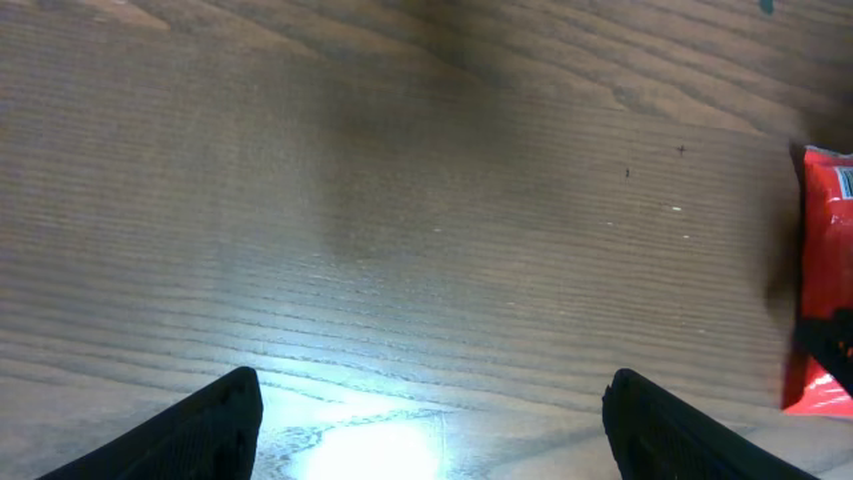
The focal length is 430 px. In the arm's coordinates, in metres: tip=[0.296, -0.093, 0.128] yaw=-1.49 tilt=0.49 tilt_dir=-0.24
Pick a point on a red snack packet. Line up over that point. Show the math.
Red snack packet: pixel (828, 186)
Going straight down, the gripper lands at: (384, 305)
Gap right in the picture: about 0.266 m
Gap up in the picture: about 0.072 m
Picture right, in the arm's axes = (cos(yaw), sin(yaw)) = (cos(-1.49), sin(-1.49)) = (0.081, -0.997)
Picture up, in the arm's axes = (-sin(yaw), cos(yaw)) = (0.997, 0.081)
Move = gap right * picture right + gap up * picture up = 0.266 * (0.081, -0.997) + 0.072 * (0.997, 0.081) = (0.093, -0.259) m
Target = tip + move = (0.296, -0.093) + (0.093, -0.259) = (0.389, -0.352) m
Length of the move = sqrt(0.093^2 + (-0.259)^2) = 0.275 m
Lined up before the move (within 0.02 m)? 0.275 >= 0.02, so no
